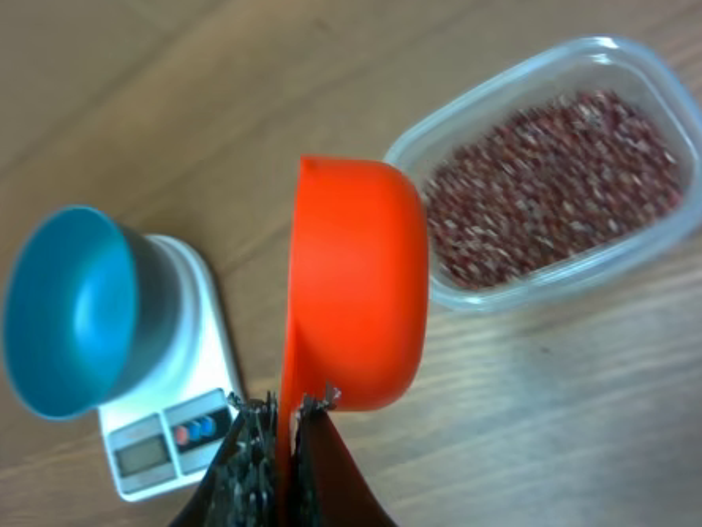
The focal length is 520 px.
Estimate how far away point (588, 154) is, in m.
0.282
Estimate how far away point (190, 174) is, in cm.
50.1
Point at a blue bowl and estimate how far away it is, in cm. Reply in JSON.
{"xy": [90, 295], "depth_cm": 47.6}
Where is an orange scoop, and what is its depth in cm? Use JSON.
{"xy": [358, 247], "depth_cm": 9.6}
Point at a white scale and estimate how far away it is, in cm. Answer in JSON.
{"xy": [165, 424], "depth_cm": 43.4}
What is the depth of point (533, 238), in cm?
28.9
